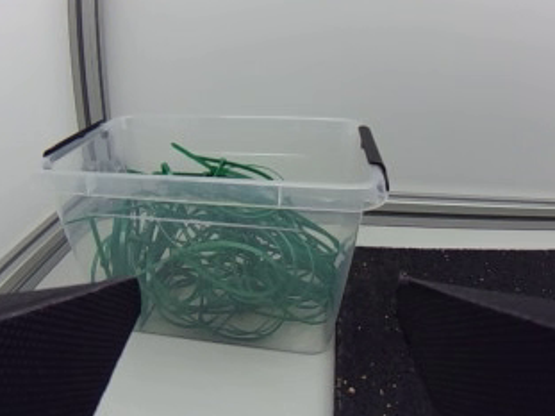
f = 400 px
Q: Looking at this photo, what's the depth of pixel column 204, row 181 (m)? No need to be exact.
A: 0.27 meters or so.
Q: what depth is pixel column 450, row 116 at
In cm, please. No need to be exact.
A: Depth: 54 centimeters.
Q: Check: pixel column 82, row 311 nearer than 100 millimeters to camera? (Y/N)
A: Y
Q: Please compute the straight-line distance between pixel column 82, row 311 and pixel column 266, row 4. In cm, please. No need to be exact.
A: Looks like 52 centimeters.
